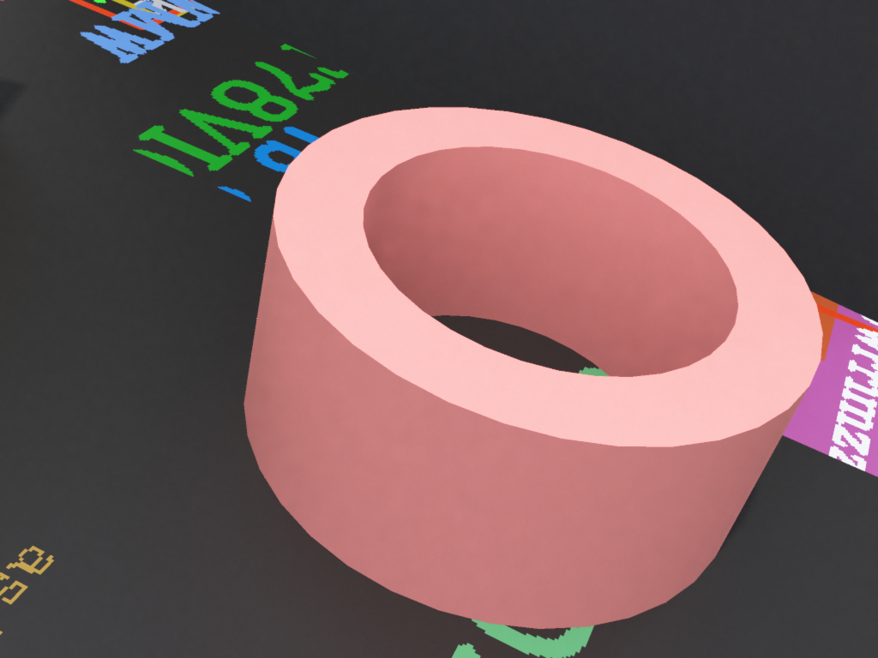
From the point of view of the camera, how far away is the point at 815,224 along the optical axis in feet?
1.058

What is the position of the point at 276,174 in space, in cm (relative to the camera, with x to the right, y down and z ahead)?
(-4.5, -4.2, 31.9)

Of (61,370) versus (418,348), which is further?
(61,370)

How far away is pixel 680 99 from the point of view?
1.066 feet

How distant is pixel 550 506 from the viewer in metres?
0.196

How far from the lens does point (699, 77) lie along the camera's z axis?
0.319 metres

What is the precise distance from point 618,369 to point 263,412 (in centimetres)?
9.3

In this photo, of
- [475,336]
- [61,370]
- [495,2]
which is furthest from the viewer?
[495,2]

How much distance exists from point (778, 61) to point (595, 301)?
0.088 metres

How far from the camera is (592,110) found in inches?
13.38

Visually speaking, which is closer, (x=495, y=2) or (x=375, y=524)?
(x=375, y=524)

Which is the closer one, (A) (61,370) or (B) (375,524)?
(B) (375,524)

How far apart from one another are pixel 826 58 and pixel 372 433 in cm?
17.5

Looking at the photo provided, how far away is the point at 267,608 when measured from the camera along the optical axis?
0.678 feet

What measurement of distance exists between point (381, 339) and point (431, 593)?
5.0cm

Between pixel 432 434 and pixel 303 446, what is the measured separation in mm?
33

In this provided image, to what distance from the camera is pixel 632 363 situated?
273 mm

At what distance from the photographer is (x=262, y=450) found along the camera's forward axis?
229 millimetres

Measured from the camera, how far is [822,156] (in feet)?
1.026

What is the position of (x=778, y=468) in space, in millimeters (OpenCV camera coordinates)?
(78, 32, 268)

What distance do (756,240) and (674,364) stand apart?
0.107 ft

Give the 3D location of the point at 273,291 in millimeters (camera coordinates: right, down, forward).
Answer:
(-30, -7, 214)

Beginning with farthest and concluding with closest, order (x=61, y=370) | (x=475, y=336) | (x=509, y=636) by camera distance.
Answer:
(x=475, y=336) > (x=61, y=370) > (x=509, y=636)
